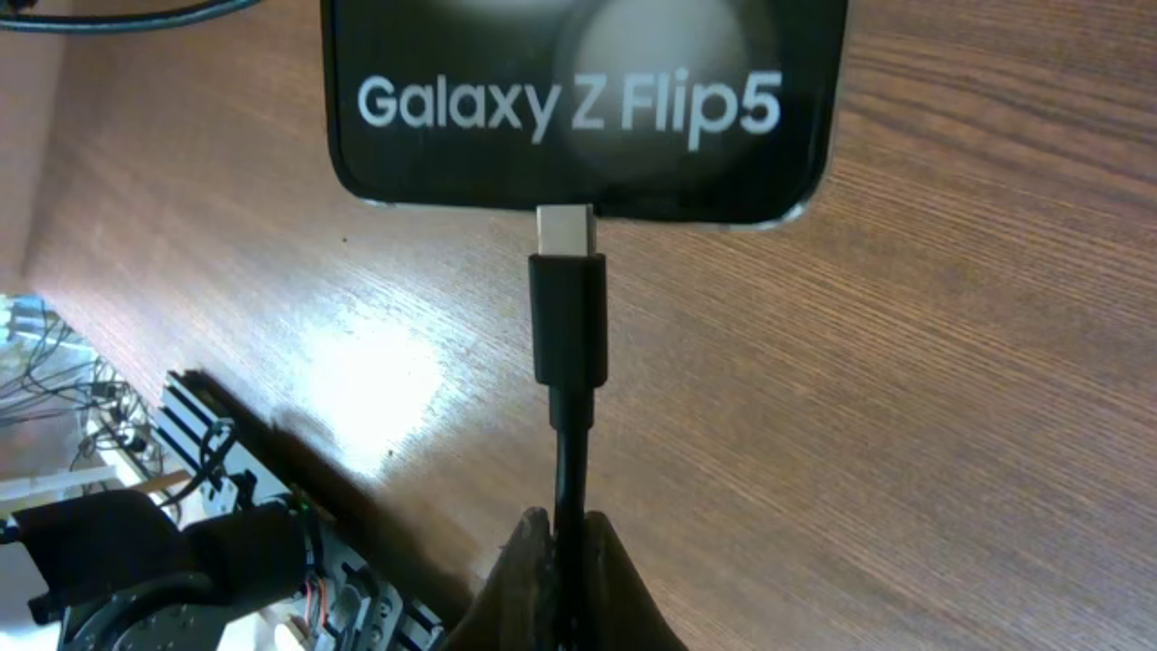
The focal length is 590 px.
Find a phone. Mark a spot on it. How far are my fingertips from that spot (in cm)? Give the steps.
Where the fingertips would meet: at (572, 539), depth ≈ 9.5 cm
Phone: at (640, 109), depth ≈ 7.3 cm
Forward = object depth - fingertip depth = 7.3 - 9.5 = -2.2 cm
Right of the fingertips ≈ 0.9 cm
Down from the fingertips ≈ -6.2 cm
Straight-line distance = √(forward² + right² + down²) = √((-2.2)² + 0.9² + (-6.2)²) = 6.6 cm
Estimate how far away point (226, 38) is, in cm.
48.1
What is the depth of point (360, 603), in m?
0.351
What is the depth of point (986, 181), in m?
0.234
